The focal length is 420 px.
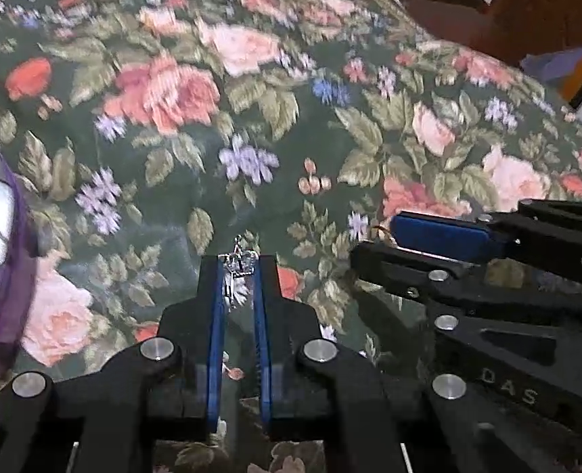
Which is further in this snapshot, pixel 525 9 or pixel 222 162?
pixel 525 9

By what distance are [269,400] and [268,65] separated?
21.2cm

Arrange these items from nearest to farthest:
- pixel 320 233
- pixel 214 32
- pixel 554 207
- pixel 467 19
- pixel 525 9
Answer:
pixel 554 207, pixel 320 233, pixel 214 32, pixel 525 9, pixel 467 19

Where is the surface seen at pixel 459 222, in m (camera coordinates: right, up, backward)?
(0.076, 0.004, -0.178)

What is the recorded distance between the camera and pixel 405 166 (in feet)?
0.779

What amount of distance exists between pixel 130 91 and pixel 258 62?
0.085m

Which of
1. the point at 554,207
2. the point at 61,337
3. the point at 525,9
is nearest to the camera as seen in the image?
the point at 61,337

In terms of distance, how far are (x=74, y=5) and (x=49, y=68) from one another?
0.240 m

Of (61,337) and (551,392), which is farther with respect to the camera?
(61,337)

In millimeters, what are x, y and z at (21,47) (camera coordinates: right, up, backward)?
(-156, 105, -187)

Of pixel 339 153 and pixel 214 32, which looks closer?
pixel 339 153

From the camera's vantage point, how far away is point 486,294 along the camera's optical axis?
12.5 centimetres

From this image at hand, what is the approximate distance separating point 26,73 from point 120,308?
13.8cm

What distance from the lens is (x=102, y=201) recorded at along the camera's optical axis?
0.581 feet

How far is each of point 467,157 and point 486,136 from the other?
2.2 cm

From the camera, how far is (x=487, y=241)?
0.543ft

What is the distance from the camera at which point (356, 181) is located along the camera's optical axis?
222 millimetres

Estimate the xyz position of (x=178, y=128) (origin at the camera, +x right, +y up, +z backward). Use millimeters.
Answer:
(-53, 51, -188)

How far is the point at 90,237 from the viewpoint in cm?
17.2

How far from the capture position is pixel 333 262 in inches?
8.20

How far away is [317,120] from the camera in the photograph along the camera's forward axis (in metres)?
0.219

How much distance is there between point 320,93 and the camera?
8.86 inches

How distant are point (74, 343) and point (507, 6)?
7.552 feet
